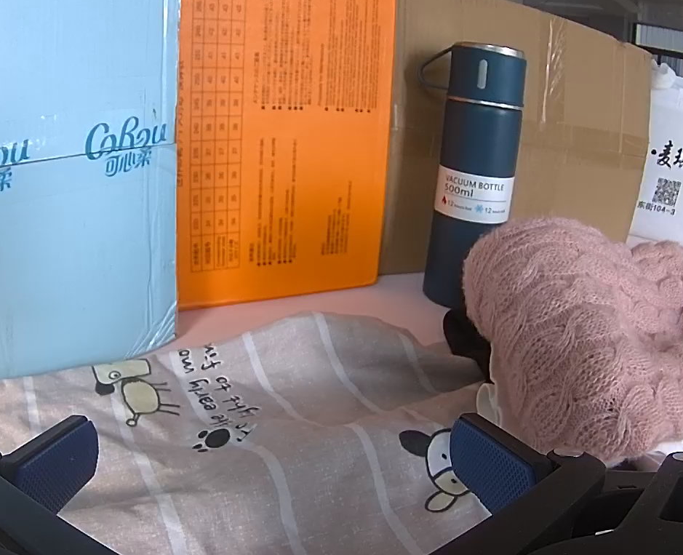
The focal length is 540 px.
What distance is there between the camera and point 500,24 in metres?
0.47

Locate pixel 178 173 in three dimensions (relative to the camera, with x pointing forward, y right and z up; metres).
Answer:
(0.367, -0.114, 0.074)

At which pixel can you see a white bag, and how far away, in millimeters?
(681, 158), 698 millimeters

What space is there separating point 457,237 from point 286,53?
0.652 ft

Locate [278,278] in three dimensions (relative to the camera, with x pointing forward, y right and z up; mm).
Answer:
(436, -50, -1)

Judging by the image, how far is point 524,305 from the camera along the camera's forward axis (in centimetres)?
23.2

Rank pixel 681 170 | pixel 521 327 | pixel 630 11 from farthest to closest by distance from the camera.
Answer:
pixel 630 11, pixel 681 170, pixel 521 327

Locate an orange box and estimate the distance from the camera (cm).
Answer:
(281,122), 39.2 cm

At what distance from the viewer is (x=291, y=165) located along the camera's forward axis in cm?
40.8

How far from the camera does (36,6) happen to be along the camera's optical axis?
8.38 inches

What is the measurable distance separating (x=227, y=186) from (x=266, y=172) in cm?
3.2

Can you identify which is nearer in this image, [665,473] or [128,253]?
[665,473]

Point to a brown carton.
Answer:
[529,115]

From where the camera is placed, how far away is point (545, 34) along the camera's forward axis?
19.34 inches

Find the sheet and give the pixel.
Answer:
(274, 406)

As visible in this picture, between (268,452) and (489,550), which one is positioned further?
(268,452)

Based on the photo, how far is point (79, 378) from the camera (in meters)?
0.27

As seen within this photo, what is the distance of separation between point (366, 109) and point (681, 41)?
21.757 ft

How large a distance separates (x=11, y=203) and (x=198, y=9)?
0.19 metres

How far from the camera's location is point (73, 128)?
25.1 centimetres

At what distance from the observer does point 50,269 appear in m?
0.26

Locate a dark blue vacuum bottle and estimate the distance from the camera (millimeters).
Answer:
(474, 173), 419 millimeters
